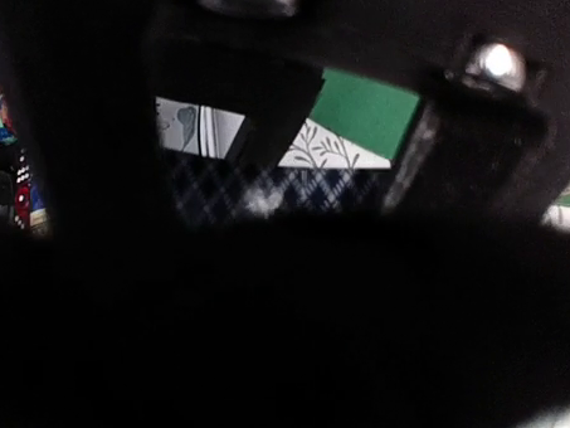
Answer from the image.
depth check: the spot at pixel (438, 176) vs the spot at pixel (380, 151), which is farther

the spot at pixel (380, 151)

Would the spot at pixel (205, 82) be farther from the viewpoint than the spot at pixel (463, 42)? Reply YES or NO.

YES

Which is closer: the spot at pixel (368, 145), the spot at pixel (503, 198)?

the spot at pixel (503, 198)

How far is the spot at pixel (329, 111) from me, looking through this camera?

21.6 cm

